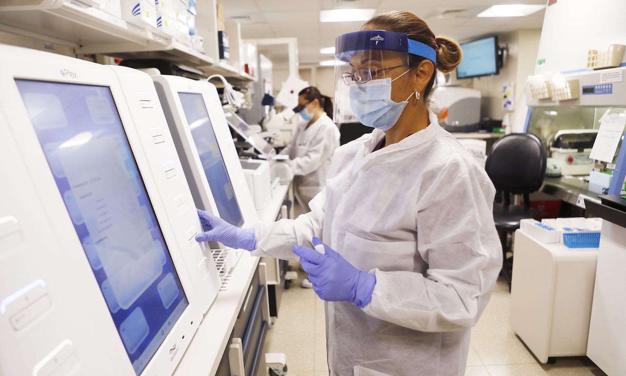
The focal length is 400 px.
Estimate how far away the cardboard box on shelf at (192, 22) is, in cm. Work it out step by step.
Edges: (190, 12), (191, 35)
Actual size ≈ 11.1 cm
Size in pixels = √((191 − 190)² + (35 − 12)²) = 23 px
Distance = focal length × actual size ÷ size in pixels = 400 × 11.1 ÷ 23 = 193.0 cm
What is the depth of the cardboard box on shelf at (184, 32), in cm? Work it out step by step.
Edges: (180, 21), (185, 44)
Actual size ≈ 10.6 cm
Size in pixels = √((185 − 180)² + (44 − 21)²) = 24 px
Distance = focal length × actual size ÷ size in pixels = 400 × 10.6 ÷ 24 = 176.7 cm
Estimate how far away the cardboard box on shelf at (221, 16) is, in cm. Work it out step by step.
Edges: (220, 3), (220, 31)
Actual size ≈ 19.6 cm
Size in pixels = 31 − 3 = 28 px
Distance = focal length × actual size ÷ size in pixels = 400 × 19.6 ÷ 28 = 280.0 cm
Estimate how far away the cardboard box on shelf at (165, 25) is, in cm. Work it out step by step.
Edges: (164, 11), (164, 33)
Actual size ≈ 8.4 cm
Size in pixels = 33 − 11 = 22 px
Distance = focal length × actual size ÷ size in pixels = 400 × 8.4 ÷ 22 = 152.7 cm
